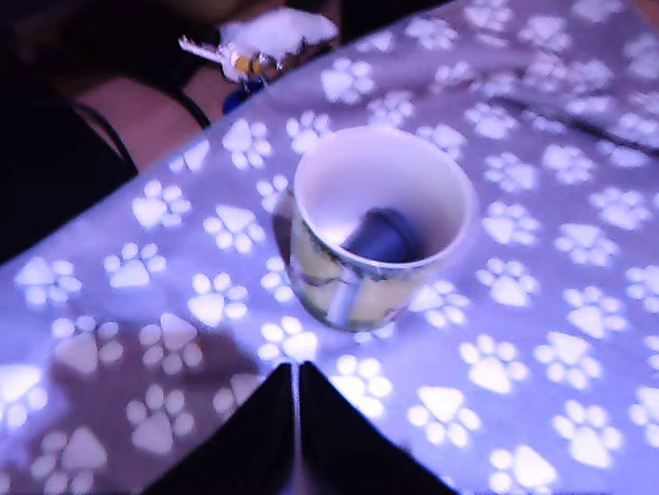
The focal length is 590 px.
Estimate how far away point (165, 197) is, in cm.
35.1
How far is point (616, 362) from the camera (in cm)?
32.2
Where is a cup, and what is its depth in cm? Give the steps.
Position in the image: (367, 181)
Edges: (297, 295), (432, 147)
Size in the image = √((432 − 297)² + (295 − 147)²) = 200 px
Actual size ≈ 10.2 cm
Depth = focal length × actual size ÷ size in the image = 590 × 10.2 ÷ 200 = 30.1 cm
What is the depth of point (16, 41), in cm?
41.7
